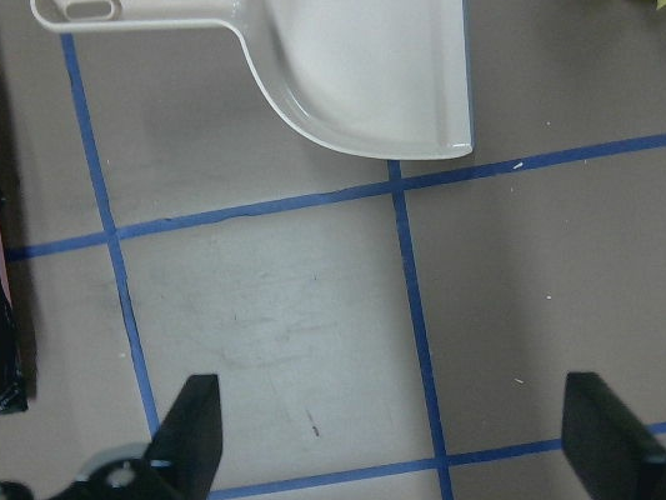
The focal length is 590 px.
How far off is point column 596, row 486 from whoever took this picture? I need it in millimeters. 124 millimeters
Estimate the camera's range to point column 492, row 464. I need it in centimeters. 49.6 centimeters
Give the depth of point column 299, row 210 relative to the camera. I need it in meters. 0.475 meters
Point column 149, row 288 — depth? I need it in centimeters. 49.3 centimeters
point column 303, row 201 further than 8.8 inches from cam Yes
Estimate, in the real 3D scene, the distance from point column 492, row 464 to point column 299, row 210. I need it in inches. 10.6 inches
